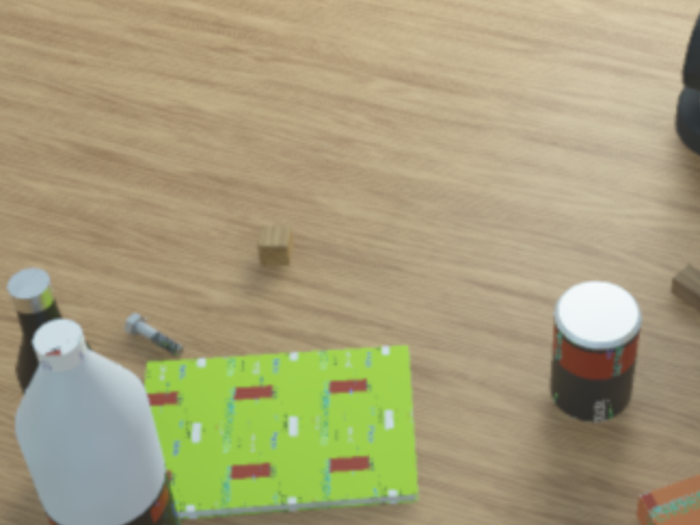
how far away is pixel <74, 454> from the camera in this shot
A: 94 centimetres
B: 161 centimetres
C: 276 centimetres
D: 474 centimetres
A
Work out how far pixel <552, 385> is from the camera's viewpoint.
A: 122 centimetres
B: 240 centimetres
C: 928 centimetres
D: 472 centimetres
A
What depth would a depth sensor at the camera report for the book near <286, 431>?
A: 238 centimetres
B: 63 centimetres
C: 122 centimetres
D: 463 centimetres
C
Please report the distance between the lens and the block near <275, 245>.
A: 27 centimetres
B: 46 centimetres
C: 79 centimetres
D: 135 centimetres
D
